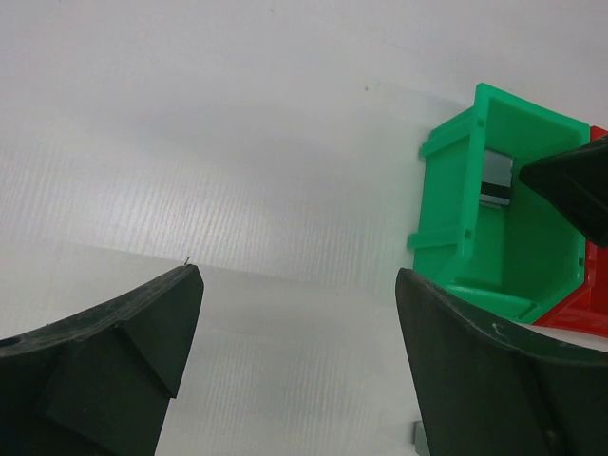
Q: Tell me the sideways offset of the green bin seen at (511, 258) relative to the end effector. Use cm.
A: 19.9 cm right, more or less.
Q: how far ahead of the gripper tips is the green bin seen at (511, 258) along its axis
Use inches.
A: Something like 4.9 in.
